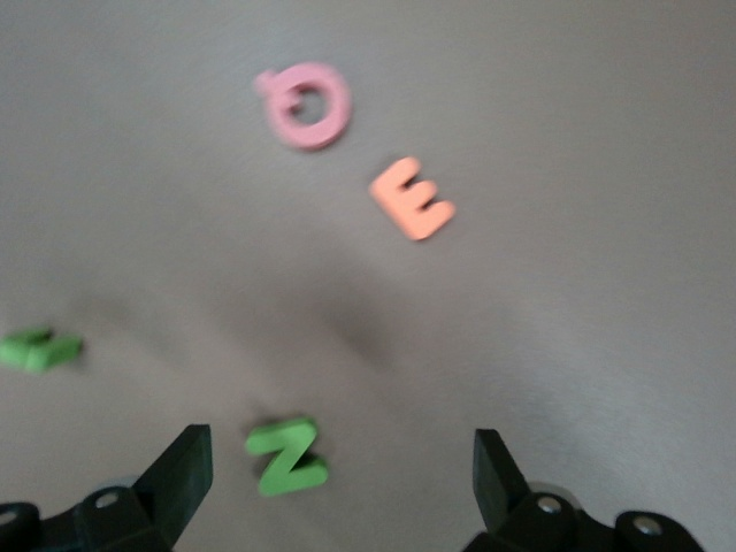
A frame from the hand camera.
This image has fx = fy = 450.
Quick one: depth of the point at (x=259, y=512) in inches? 8.3
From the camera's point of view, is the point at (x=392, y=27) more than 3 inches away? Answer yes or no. Yes.
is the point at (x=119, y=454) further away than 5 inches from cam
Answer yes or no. Yes.
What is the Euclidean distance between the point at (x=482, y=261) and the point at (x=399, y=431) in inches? 3.4
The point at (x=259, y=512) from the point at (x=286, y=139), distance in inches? 6.8
